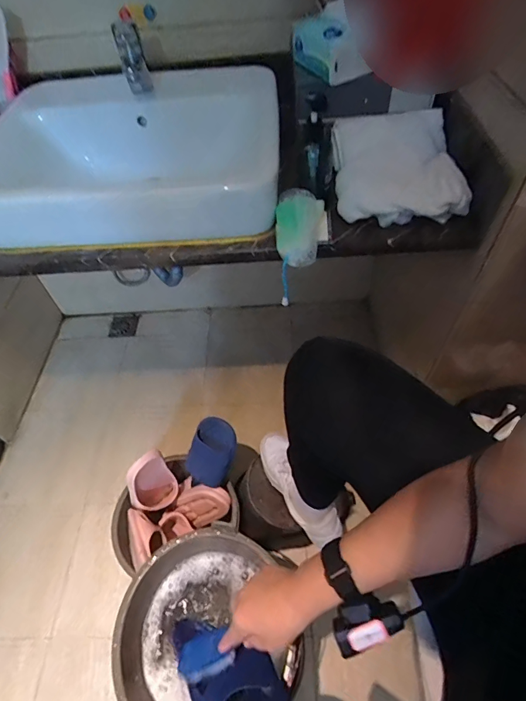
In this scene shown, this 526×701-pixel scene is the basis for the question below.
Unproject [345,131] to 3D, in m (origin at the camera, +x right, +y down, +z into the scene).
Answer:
(0.158, -0.421, 0.756)

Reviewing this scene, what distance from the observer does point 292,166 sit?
2.144ft

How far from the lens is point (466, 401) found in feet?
3.057

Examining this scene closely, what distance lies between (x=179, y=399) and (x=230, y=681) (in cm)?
80.2

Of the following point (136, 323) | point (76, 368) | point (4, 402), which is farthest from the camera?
point (136, 323)

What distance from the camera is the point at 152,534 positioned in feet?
2.586

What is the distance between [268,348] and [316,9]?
0.861m

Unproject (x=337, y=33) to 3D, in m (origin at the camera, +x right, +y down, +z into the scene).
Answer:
(0.123, -0.522, 0.648)

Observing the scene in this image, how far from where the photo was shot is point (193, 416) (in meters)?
1.206

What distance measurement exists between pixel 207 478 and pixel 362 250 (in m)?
0.552

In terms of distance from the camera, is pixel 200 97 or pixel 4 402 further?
pixel 4 402

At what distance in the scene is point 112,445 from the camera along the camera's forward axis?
1.145 metres

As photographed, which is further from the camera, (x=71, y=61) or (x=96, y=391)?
(x=96, y=391)

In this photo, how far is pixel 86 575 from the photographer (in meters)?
0.962

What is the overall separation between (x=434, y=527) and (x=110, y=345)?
48.41 inches

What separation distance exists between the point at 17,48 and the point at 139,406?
89.7 cm

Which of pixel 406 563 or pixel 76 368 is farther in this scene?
pixel 76 368

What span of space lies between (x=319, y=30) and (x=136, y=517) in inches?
38.62

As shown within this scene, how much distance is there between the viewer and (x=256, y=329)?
1.339 metres

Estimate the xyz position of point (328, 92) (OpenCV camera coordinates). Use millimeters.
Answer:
(116, -457, 697)

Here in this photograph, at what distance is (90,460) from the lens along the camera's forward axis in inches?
44.74

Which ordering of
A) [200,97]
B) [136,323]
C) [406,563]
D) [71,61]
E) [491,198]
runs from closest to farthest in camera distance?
[406,563] → [491,198] → [200,97] → [71,61] → [136,323]

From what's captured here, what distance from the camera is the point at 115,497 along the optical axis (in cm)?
106.7
